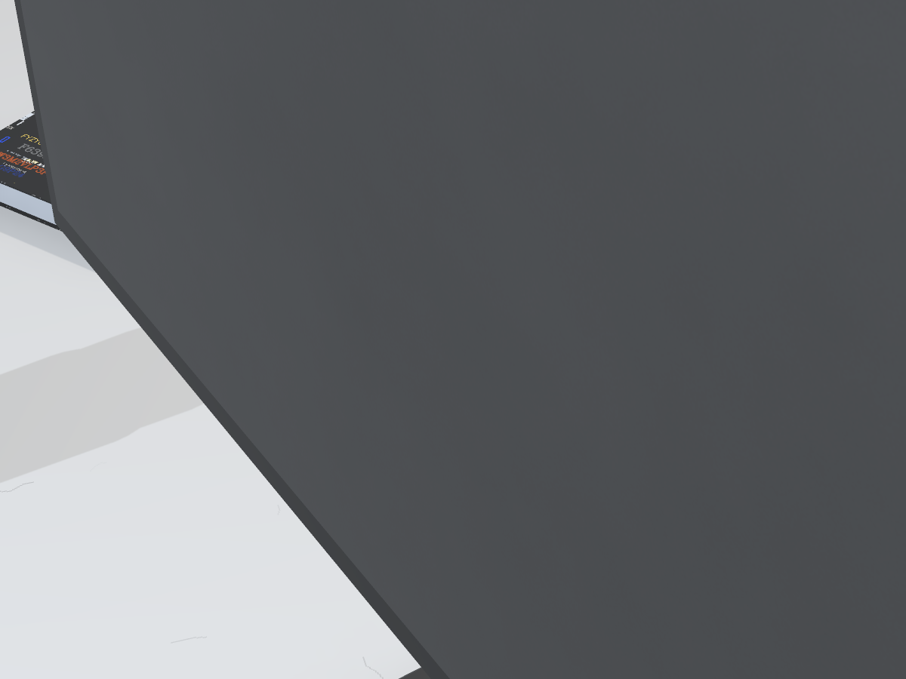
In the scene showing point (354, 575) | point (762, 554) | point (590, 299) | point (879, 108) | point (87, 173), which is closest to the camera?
point (879, 108)

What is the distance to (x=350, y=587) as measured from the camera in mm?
645

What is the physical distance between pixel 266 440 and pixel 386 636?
149 millimetres

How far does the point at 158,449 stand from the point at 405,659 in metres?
0.167

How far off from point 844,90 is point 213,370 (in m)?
0.333

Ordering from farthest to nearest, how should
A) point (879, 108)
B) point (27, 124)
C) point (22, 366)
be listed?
point (27, 124) > point (22, 366) > point (879, 108)

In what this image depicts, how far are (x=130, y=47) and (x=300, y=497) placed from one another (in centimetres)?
14.9

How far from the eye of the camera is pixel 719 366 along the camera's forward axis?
280mm

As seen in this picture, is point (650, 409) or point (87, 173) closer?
point (650, 409)

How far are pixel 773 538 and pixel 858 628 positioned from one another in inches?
0.87

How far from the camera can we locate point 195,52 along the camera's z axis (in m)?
0.445

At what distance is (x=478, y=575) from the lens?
1.317 ft

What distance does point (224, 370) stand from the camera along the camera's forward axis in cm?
51.9

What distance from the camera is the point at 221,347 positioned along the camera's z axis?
1.686 feet

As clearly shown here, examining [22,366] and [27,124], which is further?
[27,124]

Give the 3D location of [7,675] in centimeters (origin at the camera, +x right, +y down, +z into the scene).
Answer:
(-17.1, 12.9, 60.8)

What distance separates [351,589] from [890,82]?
17.95 inches

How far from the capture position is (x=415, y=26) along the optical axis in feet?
1.089

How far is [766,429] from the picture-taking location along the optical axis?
27.5cm

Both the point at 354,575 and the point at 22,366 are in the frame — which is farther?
the point at 22,366

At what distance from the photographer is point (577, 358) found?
32.2cm

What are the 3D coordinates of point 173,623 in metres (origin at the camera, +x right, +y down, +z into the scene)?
(-0.111, 0.113, 0.630)

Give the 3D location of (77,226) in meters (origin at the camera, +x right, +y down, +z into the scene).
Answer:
(-0.146, -0.044, 0.614)
